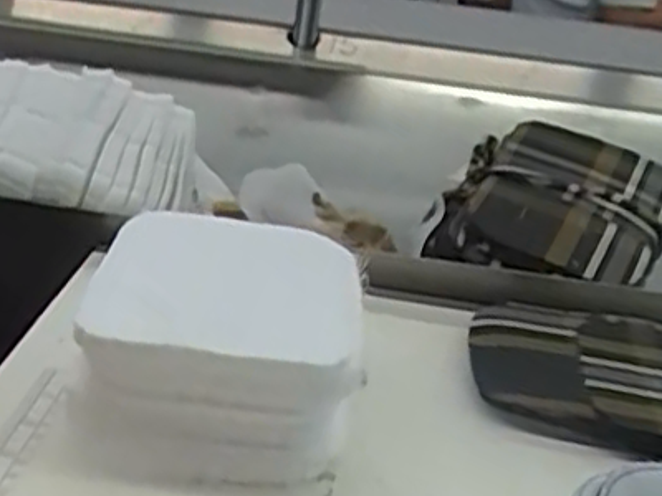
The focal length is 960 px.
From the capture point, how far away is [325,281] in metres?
0.486

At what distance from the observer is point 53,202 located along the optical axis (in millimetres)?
630

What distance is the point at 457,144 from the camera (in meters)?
0.952

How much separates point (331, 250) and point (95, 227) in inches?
7.42

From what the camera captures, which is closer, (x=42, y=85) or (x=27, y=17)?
(x=42, y=85)

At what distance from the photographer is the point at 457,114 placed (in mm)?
1014

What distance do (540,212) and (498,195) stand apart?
0.121 ft

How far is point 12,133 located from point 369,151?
0.419m

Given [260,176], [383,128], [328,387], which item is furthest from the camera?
[383,128]

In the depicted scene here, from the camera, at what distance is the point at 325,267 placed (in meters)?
0.501

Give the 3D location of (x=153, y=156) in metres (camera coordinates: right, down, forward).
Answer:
(-0.125, -0.065, 0.669)

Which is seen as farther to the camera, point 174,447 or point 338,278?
point 338,278

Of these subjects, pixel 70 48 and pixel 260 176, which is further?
pixel 70 48

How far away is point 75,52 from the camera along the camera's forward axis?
102.4 centimetres

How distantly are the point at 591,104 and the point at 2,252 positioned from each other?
692 mm

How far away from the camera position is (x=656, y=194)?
0.726m

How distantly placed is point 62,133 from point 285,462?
33.7 centimetres

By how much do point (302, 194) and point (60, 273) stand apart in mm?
267

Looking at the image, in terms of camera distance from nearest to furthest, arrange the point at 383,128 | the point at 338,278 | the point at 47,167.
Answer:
1. the point at 338,278
2. the point at 47,167
3. the point at 383,128

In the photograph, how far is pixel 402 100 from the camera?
1032 mm

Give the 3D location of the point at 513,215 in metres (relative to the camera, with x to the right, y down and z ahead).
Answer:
(0.134, -0.024, 0.714)

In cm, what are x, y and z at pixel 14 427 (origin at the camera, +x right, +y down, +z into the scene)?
(-15.0, 8.5, 44.3)

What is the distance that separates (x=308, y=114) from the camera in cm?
101.5
